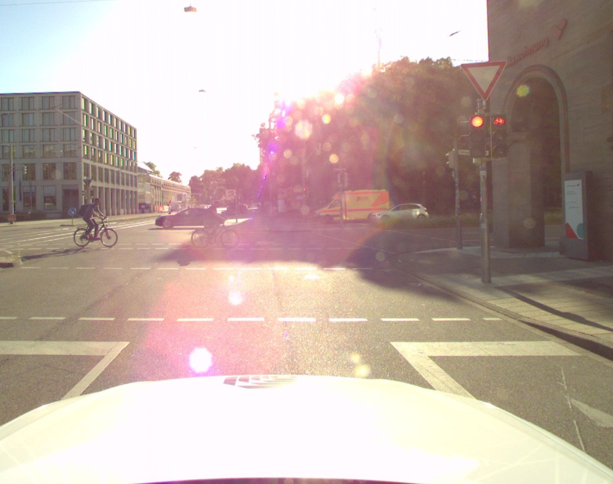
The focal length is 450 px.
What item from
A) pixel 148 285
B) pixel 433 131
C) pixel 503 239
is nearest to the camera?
pixel 148 285

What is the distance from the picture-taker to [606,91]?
1025 centimetres

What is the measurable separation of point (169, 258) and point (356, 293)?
22.9ft

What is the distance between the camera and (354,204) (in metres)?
37.9

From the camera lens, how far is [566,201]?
11.2 m

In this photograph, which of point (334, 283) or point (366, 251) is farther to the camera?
point (366, 251)

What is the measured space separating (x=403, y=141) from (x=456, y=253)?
31.3 meters

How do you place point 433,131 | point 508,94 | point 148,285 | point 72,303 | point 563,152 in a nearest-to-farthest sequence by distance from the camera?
1. point 72,303
2. point 148,285
3. point 563,152
4. point 508,94
5. point 433,131

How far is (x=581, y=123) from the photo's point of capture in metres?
11.0

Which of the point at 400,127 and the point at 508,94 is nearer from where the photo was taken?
the point at 508,94

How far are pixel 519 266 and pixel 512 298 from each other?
124 inches

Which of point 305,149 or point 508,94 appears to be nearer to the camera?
point 508,94

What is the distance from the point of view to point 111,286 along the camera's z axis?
8391 millimetres

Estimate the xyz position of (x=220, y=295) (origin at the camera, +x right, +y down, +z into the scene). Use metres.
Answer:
(-1.55, 0.91, 7.84)

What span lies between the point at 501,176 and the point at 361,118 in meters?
31.8

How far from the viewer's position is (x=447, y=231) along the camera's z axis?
913 inches

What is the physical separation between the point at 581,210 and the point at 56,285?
1126 cm

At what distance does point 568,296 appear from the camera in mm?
7552

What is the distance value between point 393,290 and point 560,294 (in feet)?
8.33

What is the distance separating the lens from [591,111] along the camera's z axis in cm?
1070

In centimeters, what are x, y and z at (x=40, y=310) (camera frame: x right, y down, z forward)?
(-404, 103, 652)

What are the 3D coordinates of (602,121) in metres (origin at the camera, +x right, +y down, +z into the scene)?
(6.27, -2.61, 10.41)

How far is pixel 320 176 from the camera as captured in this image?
148ft
